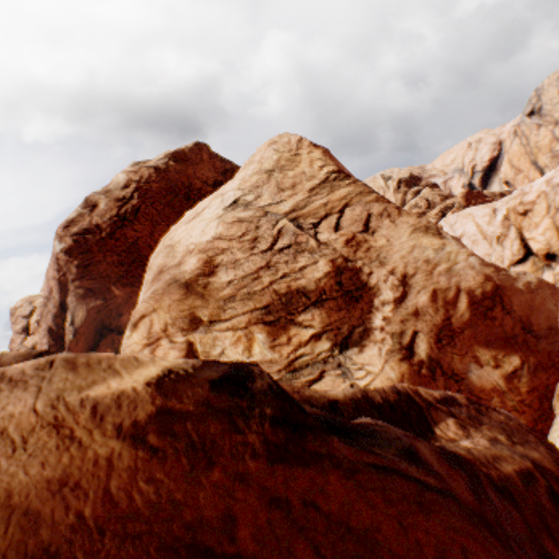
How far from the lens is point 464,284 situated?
98.4 ft

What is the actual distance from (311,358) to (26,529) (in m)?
26.7

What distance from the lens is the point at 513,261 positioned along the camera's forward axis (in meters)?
54.8

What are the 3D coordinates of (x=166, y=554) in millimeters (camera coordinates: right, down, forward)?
(-786, 1884, 4046)

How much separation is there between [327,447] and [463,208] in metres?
77.6

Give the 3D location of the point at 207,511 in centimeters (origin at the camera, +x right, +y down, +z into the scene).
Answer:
(-54, 170, 428)

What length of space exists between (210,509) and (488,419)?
7.78 meters

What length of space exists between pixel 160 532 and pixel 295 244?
2941 cm

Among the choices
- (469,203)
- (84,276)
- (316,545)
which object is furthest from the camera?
(469,203)

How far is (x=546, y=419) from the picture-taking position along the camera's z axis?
93.1ft

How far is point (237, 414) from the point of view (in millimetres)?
4816

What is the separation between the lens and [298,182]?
38.6m

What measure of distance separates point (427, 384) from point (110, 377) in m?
25.7

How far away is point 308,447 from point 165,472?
51.5 inches

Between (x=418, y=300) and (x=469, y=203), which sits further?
(x=469, y=203)

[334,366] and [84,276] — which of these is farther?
[84,276]

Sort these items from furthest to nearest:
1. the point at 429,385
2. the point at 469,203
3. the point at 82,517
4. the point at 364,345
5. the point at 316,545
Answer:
the point at 469,203 → the point at 364,345 → the point at 429,385 → the point at 316,545 → the point at 82,517

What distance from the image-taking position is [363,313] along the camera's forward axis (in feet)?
102

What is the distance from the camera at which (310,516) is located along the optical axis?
178 inches

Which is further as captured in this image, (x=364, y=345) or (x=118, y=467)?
(x=364, y=345)

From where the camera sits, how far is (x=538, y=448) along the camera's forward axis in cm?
962

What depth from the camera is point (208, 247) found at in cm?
3354

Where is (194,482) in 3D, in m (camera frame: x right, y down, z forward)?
(-0.66, 1.54, 4.39)
